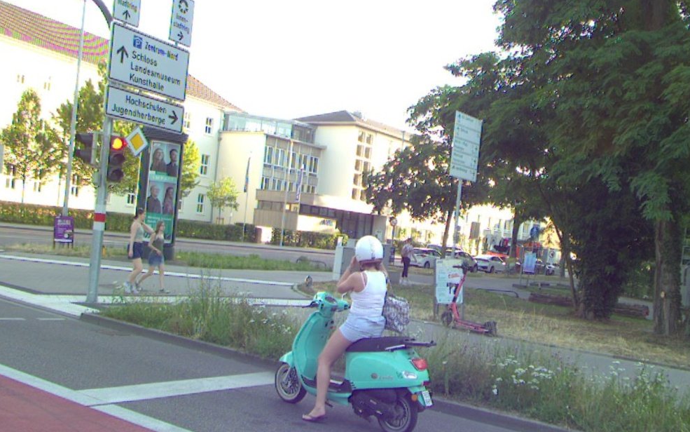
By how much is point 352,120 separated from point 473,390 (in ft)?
241

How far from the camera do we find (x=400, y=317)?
21.2 ft

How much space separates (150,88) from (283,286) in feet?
24.6

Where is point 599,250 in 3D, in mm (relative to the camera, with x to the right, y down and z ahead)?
(7379, 968, 20003)

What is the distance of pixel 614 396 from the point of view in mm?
7389

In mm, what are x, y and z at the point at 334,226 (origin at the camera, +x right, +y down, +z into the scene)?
(-1071, 1059, 68697)

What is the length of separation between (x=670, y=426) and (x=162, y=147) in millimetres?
20388

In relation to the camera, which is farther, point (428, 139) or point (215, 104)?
point (215, 104)

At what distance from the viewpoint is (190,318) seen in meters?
10.6

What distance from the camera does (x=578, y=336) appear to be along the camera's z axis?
14.1m

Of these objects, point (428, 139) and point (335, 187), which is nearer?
point (428, 139)

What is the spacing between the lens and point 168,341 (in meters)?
9.84

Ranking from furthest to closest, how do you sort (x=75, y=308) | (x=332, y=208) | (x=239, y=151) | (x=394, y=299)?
(x=239, y=151) → (x=332, y=208) → (x=75, y=308) → (x=394, y=299)

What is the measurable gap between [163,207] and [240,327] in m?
15.2

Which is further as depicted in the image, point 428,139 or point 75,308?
point 428,139

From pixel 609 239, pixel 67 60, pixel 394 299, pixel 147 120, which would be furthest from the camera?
pixel 67 60

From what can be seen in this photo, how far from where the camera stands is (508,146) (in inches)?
777

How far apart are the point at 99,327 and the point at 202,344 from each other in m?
2.09

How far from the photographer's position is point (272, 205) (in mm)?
66773

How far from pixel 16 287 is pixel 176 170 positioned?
11.2m

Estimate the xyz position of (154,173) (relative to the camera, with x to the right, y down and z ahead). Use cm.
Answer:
(-662, -139, 2414)

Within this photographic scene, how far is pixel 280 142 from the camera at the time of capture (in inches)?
2999

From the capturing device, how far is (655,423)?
22.3 ft
